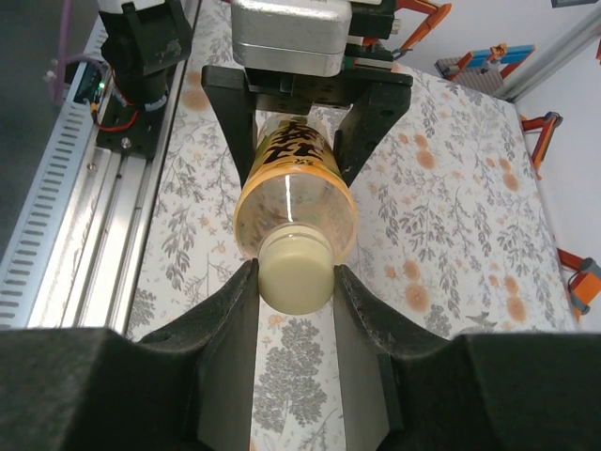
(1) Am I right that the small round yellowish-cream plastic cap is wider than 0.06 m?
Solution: no
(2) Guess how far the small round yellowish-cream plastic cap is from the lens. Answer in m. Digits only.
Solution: 0.136
